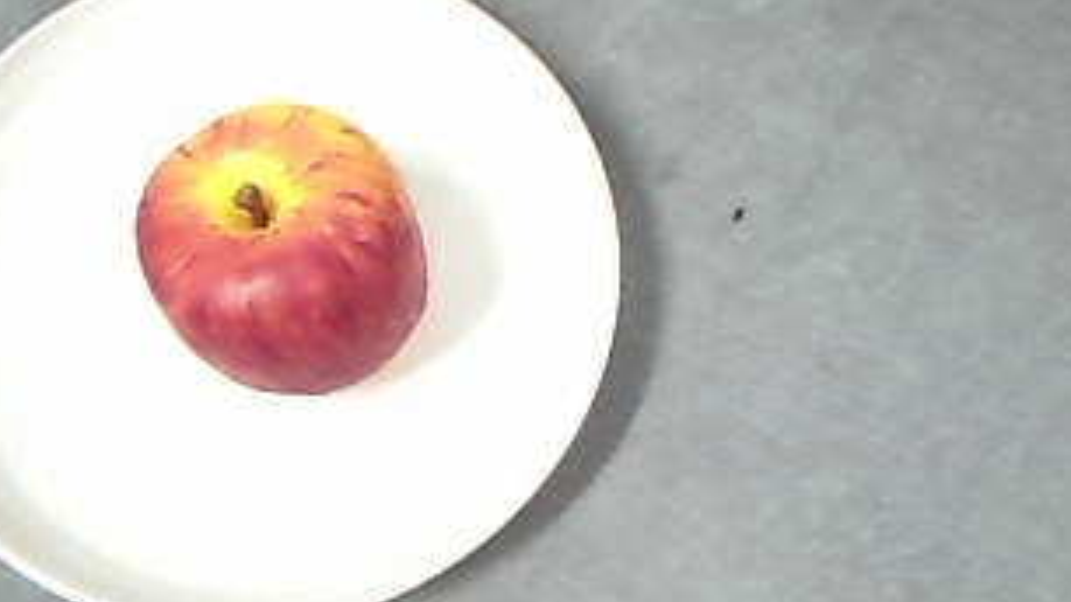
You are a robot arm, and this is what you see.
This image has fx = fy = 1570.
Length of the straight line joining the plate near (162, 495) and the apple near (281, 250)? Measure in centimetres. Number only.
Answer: 8.8
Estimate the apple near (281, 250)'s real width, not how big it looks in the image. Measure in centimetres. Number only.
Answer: 6.7
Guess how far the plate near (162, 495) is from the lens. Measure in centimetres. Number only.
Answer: 43.5
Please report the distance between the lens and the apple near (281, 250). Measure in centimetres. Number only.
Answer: 38.7
